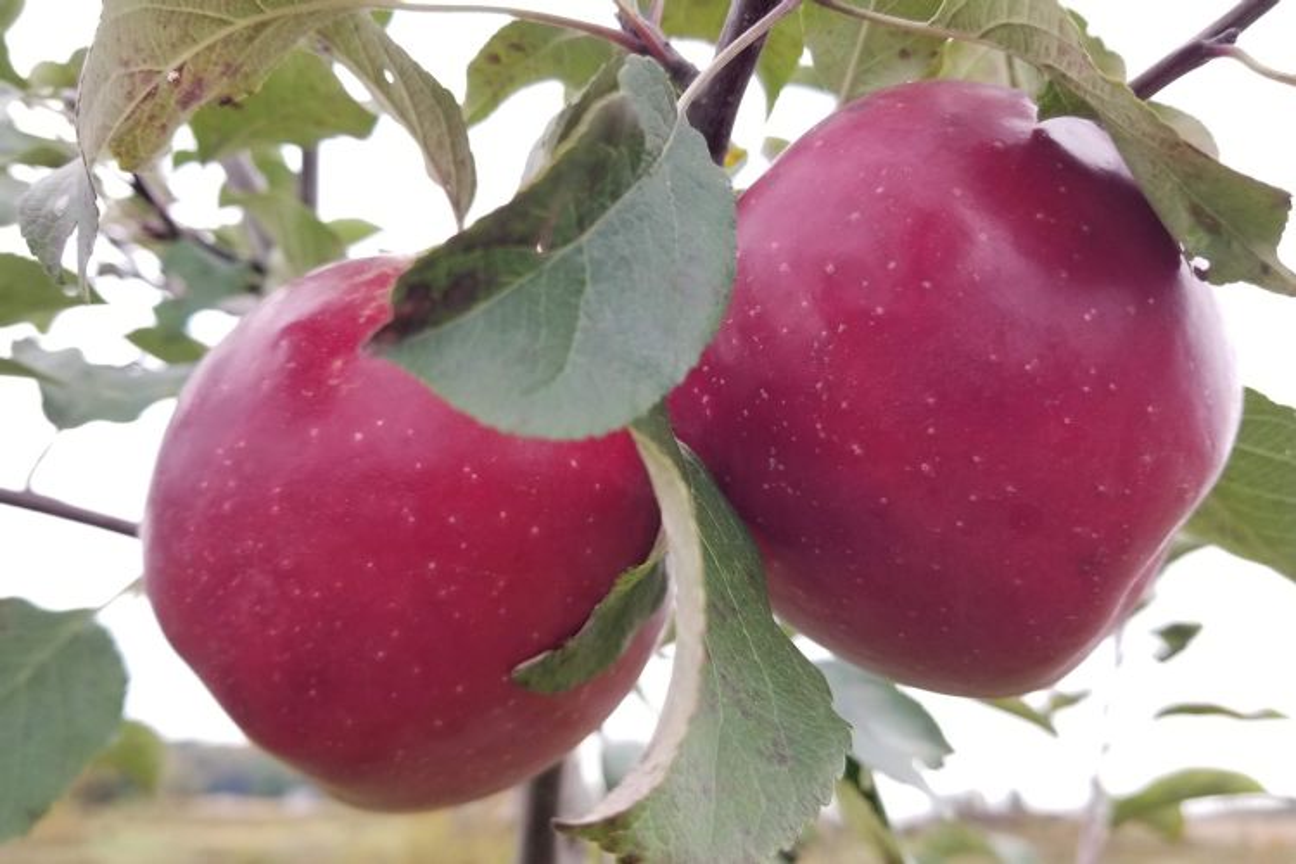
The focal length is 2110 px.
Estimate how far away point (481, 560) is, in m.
0.302
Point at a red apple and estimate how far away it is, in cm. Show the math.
Pixel: (958, 387)
Edges: (942, 82), (984, 693)
Size in the image = √((984 − 942)² + (693 − 82)²) = 612 px
Actual size ≈ 8.3 cm
Depth = focal length × actual size ÷ size in the image = 2110 × 8.3 ÷ 612 = 28.6 cm
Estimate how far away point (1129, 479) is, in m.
0.286
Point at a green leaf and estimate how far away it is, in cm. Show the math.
Pixel: (579, 279)
Edges: (458, 406), (704, 144)
Size in the image = √((704 − 458)² + (406 − 144)²) = 359 px
Actual size ≈ 4.0 cm
Depth = focal length × actual size ÷ size in the image = 2110 × 4.0 ÷ 359 = 23.5 cm
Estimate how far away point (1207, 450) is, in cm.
29.4
